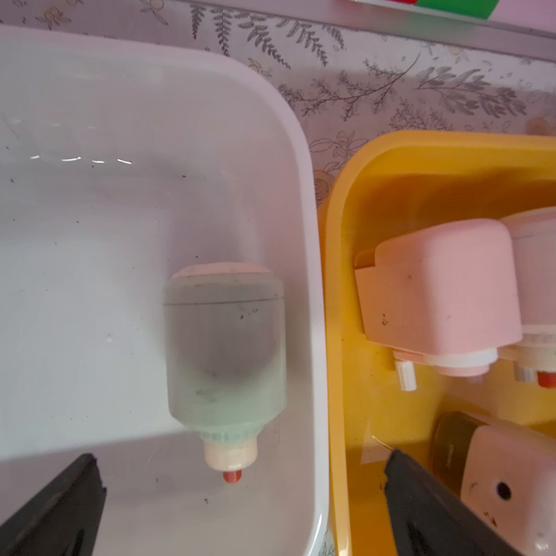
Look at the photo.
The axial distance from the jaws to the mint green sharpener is 0.032 metres.
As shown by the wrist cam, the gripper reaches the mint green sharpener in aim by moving up.
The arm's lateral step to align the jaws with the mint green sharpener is 0.009 metres left.
